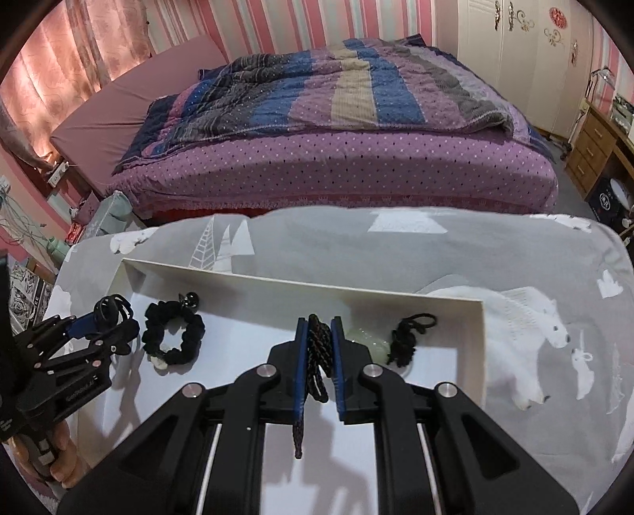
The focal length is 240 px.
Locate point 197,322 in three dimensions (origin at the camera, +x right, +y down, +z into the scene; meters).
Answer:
(-0.095, 0.049, 0.173)

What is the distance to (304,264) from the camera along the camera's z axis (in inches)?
7.87

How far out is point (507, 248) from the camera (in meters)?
0.176

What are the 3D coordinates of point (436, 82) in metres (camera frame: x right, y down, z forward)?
(0.557, -0.837, 0.819)

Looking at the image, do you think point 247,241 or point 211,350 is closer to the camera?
point 211,350

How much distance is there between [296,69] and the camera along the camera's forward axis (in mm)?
1038

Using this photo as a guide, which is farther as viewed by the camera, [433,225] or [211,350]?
[433,225]

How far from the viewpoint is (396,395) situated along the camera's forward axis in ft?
0.198

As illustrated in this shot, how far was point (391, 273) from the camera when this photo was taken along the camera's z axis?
185 millimetres

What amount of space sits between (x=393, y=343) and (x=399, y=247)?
0.081m

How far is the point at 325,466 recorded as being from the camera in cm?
12.0

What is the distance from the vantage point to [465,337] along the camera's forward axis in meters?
0.137

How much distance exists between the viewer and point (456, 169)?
67.1cm

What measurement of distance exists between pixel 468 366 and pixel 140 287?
1.009ft

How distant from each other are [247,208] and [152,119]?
3.136ft

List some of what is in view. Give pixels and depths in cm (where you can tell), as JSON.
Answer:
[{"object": "grey cloth", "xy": [356, 253], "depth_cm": 19.7}, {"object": "shallow white tray", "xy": [301, 283]}, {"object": "blanket", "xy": [337, 87], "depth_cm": 87.0}, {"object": "cord", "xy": [319, 348]}, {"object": "pendant", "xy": [369, 342]}, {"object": "wall", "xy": [317, 19]}]

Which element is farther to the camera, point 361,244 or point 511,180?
point 511,180

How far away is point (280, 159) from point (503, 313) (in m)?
0.779
